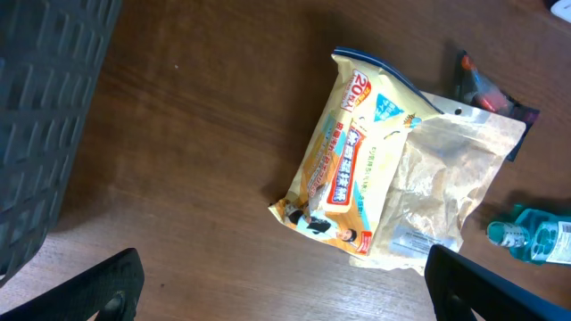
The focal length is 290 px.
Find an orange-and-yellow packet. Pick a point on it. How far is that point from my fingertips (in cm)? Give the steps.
Where the fingertips would meet: at (283, 263), depth ~ 9.5 cm
Orange-and-yellow packet: at (330, 208), depth ~ 29.7 cm
Ahead = object depth - fingertip depth = 29.7 - 9.5 = 20.2 cm
Right of the fingertips ~ 4.6 cm
Down from the fingertips ~ 1.5 cm
Total distance = sqrt(ahead**2 + right**2 + down**2) = sqrt(20.2**2 + 4.6**2 + 1.5**2) = 20.8 cm
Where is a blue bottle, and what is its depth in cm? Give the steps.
Position in the image: (536, 236)
Edges: (529, 209), (529, 261)
Size in pixels = 261 - 209 = 52 px
Real size ~ 6.9 cm
Distance = focal length * real size / size in pixels = 290 * 6.9 / 52 = 38.5 cm
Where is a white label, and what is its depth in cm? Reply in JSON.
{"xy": [558, 255], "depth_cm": 37.1}
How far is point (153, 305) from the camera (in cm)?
34.0
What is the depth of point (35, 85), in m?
0.179
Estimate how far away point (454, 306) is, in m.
0.081
